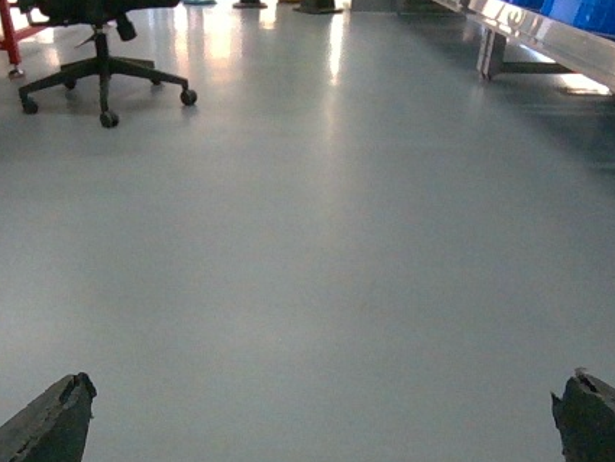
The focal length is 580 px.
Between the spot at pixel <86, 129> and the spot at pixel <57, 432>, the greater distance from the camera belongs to the spot at pixel <86, 129>.
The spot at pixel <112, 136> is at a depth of 6.3 feet.
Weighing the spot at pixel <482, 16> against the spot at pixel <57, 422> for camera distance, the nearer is the spot at pixel <57, 422>.
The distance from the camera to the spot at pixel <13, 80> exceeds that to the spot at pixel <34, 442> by 8.1 feet.
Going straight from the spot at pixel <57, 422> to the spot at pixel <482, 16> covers 8.3 feet.
